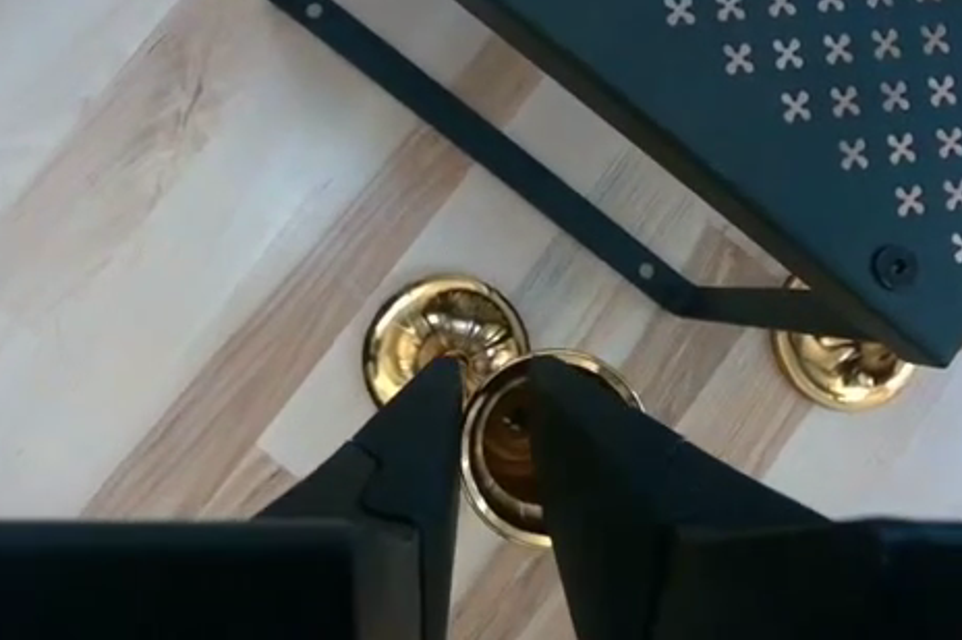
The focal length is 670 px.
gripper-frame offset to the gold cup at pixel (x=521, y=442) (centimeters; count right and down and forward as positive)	0.3, 0.6, -0.5
